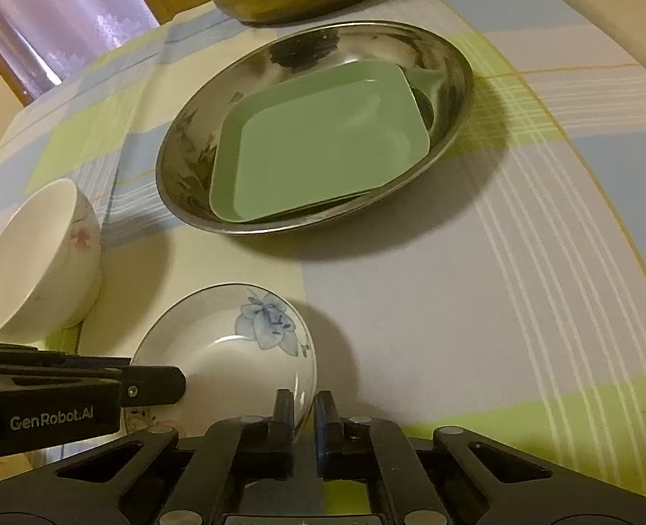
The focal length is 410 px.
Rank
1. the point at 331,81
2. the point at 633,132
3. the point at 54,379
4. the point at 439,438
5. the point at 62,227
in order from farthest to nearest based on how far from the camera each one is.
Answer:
1. the point at 331,81
2. the point at 62,227
3. the point at 633,132
4. the point at 54,379
5. the point at 439,438

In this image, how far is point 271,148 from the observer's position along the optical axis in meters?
0.284

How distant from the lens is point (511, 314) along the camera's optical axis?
0.574 ft

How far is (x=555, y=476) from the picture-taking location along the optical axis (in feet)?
0.202

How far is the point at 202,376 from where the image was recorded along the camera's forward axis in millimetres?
178

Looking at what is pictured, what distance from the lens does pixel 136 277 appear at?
26.2 centimetres

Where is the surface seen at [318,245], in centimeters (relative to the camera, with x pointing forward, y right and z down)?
(22.8, -0.2, -0.9)

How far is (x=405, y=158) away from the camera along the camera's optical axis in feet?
0.772

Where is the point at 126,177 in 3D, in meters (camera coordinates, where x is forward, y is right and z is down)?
(0.338, -0.173, -0.079)

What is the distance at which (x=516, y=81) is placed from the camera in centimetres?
25.8

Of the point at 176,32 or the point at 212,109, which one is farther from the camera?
the point at 176,32

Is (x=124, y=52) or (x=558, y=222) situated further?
(x=124, y=52)

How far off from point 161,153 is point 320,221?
0.478 feet

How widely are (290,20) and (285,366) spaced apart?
39.0 cm

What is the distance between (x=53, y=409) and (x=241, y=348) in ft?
0.307

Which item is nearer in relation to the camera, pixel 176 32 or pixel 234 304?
pixel 234 304

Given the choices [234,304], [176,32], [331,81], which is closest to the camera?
[234,304]

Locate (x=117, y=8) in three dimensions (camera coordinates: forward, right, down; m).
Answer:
(1.222, -0.747, -0.982)

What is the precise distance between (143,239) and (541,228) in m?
0.256

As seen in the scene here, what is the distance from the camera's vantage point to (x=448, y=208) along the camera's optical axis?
0.216 metres

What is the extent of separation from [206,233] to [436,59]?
0.188 meters

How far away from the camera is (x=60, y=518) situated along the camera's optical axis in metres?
0.046

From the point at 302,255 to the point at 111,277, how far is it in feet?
0.482
